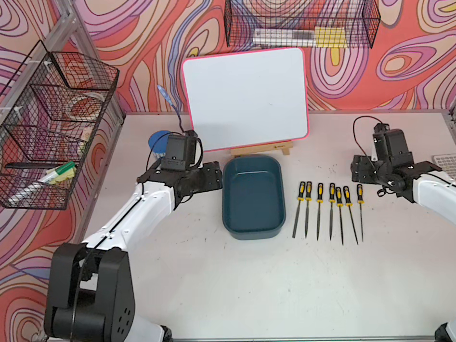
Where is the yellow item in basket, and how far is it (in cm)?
(322, 34), 92.3 cm
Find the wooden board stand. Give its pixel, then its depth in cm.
(285, 147), 108.5 cm
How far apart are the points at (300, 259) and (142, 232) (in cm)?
48.1
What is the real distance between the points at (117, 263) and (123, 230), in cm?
6.9
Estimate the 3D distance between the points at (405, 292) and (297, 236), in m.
0.29
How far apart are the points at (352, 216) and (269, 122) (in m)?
0.36
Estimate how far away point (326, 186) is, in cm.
103.2
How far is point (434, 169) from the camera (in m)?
0.66
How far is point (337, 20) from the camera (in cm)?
101.7
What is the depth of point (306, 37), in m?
0.83
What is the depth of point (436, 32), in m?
1.03
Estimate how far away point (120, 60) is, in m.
1.10
